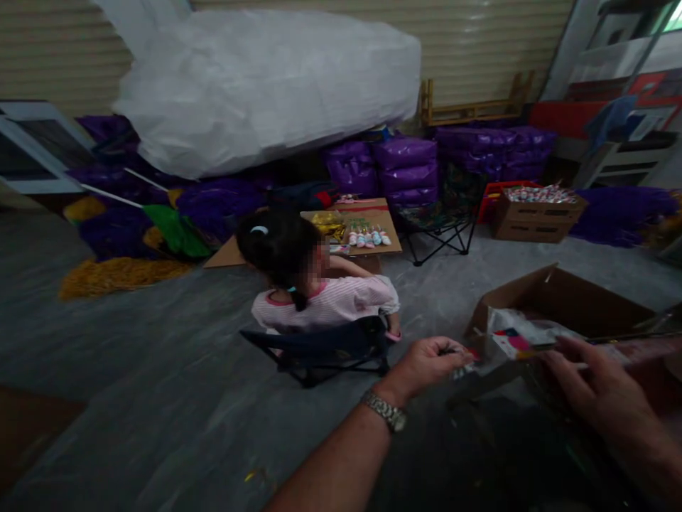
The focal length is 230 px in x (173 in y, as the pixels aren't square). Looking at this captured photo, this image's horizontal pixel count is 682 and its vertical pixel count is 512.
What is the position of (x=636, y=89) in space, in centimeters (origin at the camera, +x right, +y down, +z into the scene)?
(168.0, -127.3, 101.0)

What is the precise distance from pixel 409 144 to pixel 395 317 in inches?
52.31

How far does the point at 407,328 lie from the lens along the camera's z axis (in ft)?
3.215

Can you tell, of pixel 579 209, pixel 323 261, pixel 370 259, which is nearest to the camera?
pixel 323 261

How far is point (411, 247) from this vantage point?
1.393m

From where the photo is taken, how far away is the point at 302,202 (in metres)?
1.038

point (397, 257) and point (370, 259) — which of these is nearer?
point (370, 259)

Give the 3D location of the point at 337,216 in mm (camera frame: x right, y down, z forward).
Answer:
(-5, -224, 990)

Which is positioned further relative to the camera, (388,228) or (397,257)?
(397,257)

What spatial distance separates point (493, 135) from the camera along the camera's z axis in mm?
1418

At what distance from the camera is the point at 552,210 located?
1154 millimetres

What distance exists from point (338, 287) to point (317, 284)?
5.1 centimetres

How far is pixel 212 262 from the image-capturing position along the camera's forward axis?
958 millimetres

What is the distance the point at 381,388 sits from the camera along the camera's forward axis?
265 millimetres

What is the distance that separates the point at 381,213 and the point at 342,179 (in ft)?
2.185

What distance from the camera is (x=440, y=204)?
1.346 metres

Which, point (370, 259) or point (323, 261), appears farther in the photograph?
point (370, 259)

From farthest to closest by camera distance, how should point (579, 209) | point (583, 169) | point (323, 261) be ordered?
point (583, 169) → point (579, 209) → point (323, 261)

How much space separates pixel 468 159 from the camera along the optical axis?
5.060 feet

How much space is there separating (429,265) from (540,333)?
2.826ft

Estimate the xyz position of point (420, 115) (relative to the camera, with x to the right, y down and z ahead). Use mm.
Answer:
(835, -1945, 2266)

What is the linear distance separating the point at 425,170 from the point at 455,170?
0.200m

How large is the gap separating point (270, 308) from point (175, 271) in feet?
5.022
